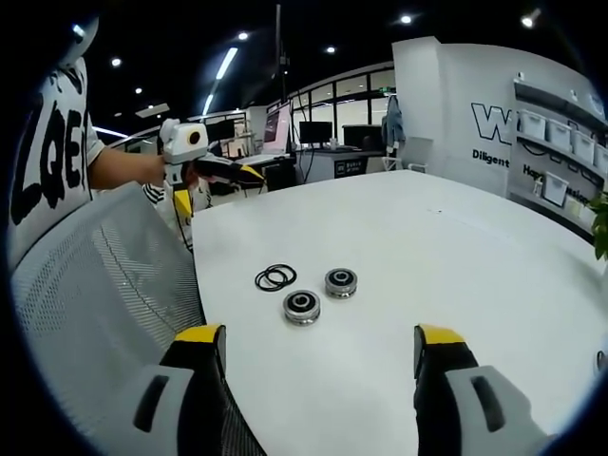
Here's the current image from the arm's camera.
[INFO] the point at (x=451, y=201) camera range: 22.4 inches
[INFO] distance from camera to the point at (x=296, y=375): 6.0 inches
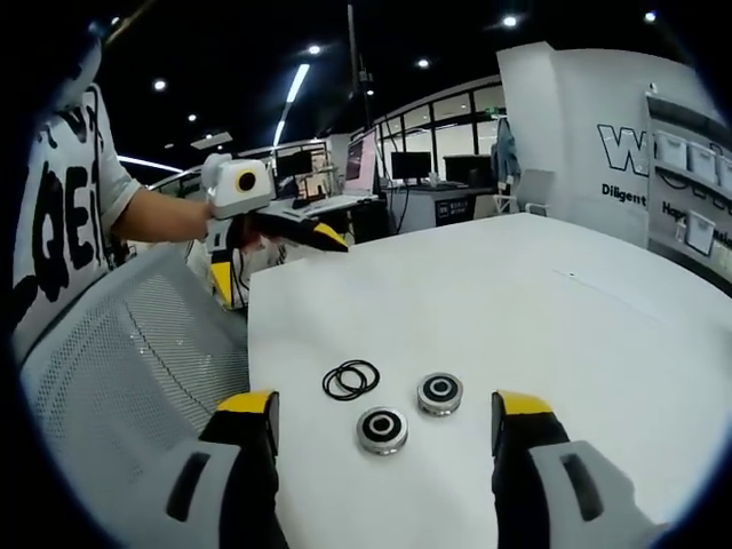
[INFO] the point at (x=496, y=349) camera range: 10.1 inches
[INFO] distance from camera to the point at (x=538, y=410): 3.9 inches
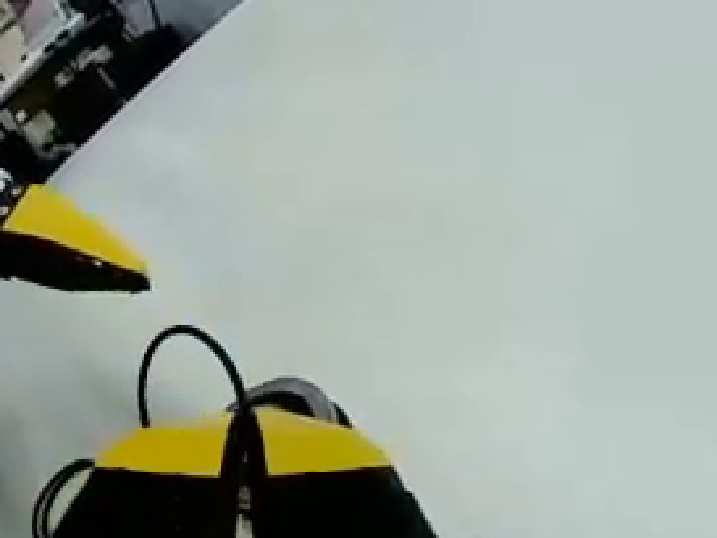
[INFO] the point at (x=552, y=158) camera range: 7.8 inches
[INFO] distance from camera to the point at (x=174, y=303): 10.1 inches
